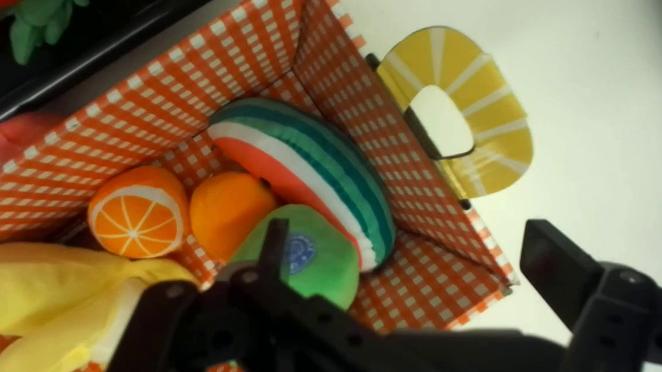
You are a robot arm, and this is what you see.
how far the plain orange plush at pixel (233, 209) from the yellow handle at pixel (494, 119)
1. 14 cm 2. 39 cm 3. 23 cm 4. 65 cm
1. 14 cm
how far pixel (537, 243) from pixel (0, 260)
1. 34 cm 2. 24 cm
2. 24 cm
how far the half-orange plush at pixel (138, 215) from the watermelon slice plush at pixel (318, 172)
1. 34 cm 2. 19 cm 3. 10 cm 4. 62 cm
3. 10 cm
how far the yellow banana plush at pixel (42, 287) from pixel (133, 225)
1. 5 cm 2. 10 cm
1. 5 cm
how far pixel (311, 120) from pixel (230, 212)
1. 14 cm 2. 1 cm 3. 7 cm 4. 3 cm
3. 7 cm
